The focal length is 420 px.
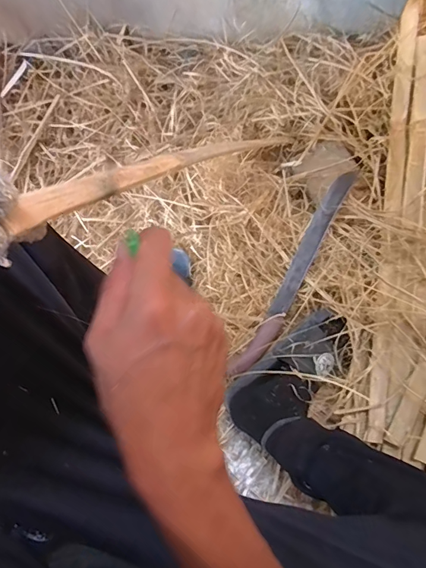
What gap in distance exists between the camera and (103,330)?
230mm

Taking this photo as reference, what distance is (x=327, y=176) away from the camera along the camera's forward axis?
795mm

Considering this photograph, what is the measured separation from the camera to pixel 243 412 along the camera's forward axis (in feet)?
2.203

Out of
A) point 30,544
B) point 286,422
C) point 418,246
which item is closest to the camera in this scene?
point 30,544

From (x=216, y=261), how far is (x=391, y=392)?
0.365m

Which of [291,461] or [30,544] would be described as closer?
[30,544]

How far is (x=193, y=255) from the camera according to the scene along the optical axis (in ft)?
2.569

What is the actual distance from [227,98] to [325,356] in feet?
1.701

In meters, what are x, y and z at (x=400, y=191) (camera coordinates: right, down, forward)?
(0.319, -0.156, 0.731)

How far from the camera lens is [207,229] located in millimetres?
784

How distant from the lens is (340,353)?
672 millimetres

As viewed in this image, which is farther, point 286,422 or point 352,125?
point 352,125

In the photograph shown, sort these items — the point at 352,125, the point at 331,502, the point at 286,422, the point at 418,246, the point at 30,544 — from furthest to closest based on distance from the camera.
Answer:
the point at 352,125
the point at 418,246
the point at 286,422
the point at 331,502
the point at 30,544

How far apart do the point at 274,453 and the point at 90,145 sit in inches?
26.19

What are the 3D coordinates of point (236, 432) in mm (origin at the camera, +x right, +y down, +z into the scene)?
(42, 265, 741)

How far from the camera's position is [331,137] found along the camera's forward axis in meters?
0.808

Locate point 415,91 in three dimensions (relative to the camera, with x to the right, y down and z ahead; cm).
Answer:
(34.6, -32.7, 74.2)

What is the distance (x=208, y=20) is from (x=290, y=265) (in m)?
0.504

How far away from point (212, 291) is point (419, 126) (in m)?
0.447

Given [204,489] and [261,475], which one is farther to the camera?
[261,475]

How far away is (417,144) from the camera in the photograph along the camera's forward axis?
28.67 inches

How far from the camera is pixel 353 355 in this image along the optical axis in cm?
65.9

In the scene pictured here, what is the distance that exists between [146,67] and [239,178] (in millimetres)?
327
